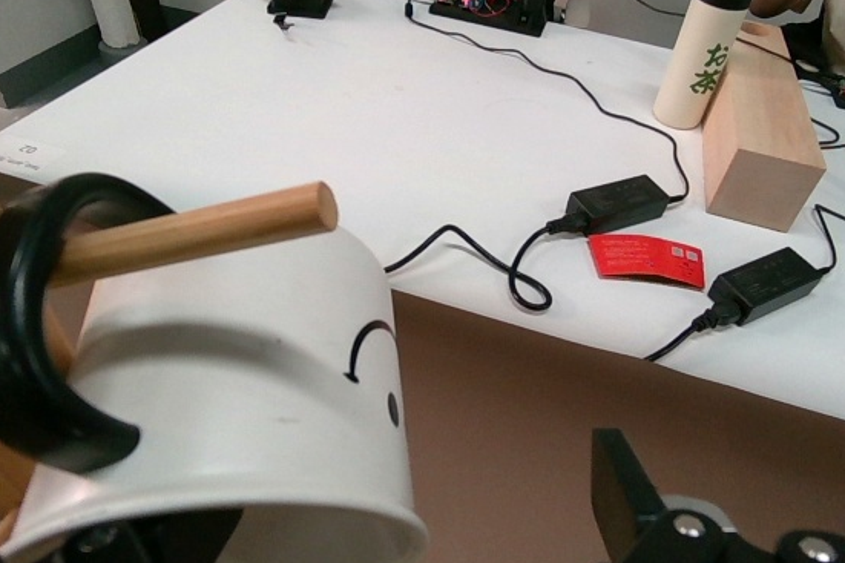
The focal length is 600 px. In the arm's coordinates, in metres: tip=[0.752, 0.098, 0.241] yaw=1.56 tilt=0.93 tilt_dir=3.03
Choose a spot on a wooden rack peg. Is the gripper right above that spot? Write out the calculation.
Wooden rack peg: at (193, 233)
Where the gripper would land: (420, 444)
Gap right in the picture ≈ -0.048 m
Gap up in the picture ≈ 0.003 m
Picture right, in the arm's axes = (cos(yaw), sin(yaw)) = (cos(1.56), sin(1.56)) = (0.011, 1.000)
Picture up, in the arm's axes = (-sin(yaw), cos(yaw)) = (-1.000, 0.011)
Move = gap right × picture right + gap up × picture up = -0.048 × (0.011, 1.000) + 0.003 × (-1.000, 0.011) = (-0.004, -0.048) m
New position = tip + move = (0.752, 0.098) + (-0.004, -0.048) = (0.748, 0.050) m
Distance to move = √((-0.004)² + (-0.048)²) = 0.048 m
Lined up (within 0.02 m)? 0.048 ≥ 0.02, so no
